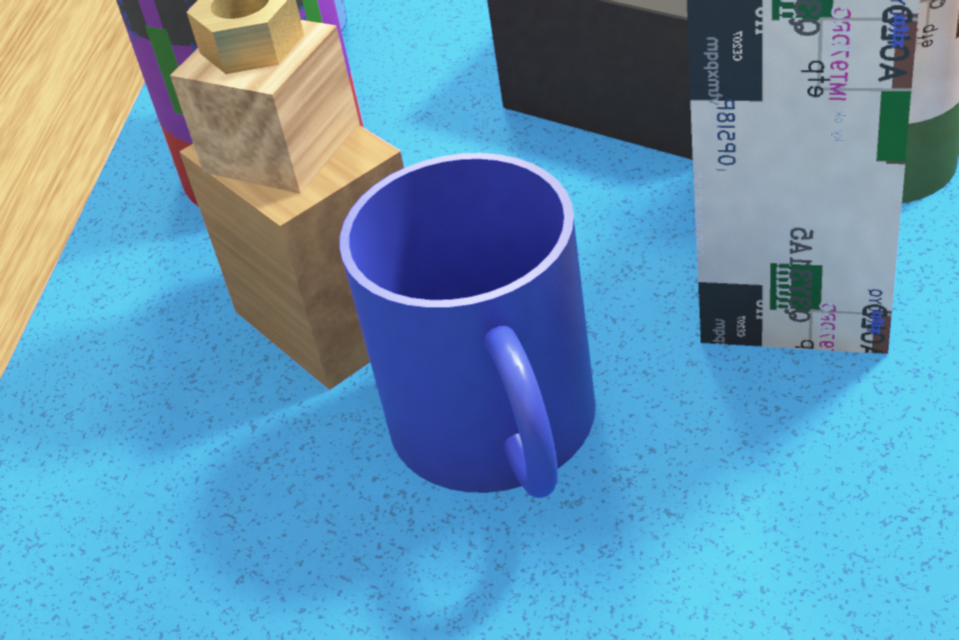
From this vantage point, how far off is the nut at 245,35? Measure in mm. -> 474
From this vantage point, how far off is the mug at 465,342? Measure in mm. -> 447
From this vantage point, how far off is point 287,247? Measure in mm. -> 495
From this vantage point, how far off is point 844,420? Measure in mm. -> 499
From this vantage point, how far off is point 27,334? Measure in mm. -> 592
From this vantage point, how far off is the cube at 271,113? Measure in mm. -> 477
